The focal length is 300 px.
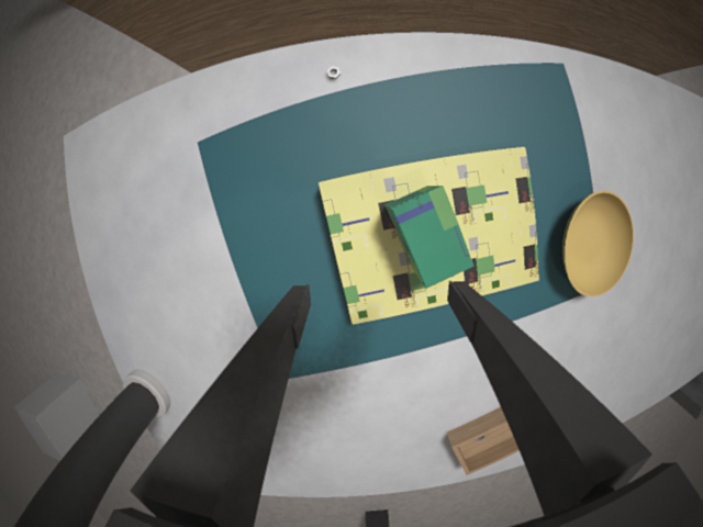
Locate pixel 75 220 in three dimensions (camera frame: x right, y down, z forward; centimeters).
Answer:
(-43.1, -6.8, 33.4)

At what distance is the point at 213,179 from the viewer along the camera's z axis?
1.054 ft

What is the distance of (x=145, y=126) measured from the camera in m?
0.304

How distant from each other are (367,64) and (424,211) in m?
0.190

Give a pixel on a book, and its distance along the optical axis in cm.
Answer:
[480, 212], 29.7 cm

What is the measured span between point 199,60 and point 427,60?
738 mm

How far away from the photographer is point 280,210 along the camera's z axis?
33.0 cm

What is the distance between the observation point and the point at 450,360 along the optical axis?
0.377 metres

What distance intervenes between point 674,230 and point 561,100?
1.140 ft

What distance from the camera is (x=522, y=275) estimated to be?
1.027ft

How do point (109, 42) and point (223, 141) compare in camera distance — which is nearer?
point (223, 141)

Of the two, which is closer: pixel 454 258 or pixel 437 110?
pixel 454 258

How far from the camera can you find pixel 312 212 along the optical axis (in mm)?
330

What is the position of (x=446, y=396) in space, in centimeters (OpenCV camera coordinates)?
(13.6, 19.1, 39.3)

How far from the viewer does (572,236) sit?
0.327m

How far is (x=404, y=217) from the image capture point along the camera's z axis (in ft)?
0.799

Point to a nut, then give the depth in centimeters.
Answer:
(335,76), 28.7 centimeters

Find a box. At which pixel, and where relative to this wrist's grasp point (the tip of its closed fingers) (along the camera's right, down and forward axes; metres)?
(431, 234), offset (0.051, -0.040, 0.088)

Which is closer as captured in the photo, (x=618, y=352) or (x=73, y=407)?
(x=618, y=352)

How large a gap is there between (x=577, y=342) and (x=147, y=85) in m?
1.853

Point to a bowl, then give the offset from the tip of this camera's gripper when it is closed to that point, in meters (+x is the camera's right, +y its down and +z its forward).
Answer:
[598, 243], offset (0.330, -0.044, 0.169)

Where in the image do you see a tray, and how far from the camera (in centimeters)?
(486, 447), 42.0 centimeters
